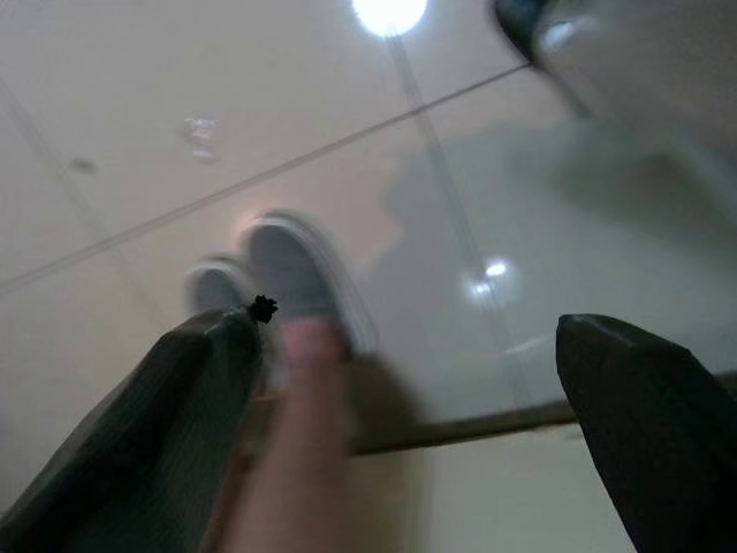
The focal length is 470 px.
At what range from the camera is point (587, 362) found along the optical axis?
0.088 metres

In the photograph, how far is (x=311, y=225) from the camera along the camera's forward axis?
61.5 centimetres

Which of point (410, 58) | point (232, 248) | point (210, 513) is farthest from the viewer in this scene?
point (232, 248)

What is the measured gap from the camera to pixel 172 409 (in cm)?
6.4

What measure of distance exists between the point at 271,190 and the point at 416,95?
216 millimetres

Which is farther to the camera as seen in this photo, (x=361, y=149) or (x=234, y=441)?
(x=361, y=149)

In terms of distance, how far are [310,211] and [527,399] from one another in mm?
414

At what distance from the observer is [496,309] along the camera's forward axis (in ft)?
2.084

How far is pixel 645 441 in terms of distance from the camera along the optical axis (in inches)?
2.75

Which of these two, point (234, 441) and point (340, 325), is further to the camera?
point (340, 325)

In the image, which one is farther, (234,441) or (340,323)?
(340,323)

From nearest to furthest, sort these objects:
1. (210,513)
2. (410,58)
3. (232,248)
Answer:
(210,513) < (410,58) < (232,248)

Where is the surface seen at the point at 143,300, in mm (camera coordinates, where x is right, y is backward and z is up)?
(-351, -723, -36)

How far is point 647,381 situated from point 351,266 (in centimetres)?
56.8

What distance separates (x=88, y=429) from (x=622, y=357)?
0.261ft

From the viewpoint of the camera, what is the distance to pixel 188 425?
67 mm

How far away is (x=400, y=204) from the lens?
0.593 m

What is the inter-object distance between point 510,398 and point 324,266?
338 millimetres

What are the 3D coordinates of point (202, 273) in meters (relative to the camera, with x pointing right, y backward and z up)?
(-0.239, -0.665, 0.005)

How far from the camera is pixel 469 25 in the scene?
493 millimetres

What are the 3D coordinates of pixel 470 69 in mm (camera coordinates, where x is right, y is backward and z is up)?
(111, -517, 229)

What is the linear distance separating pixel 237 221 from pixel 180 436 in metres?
0.591

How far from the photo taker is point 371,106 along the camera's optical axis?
0.555 metres
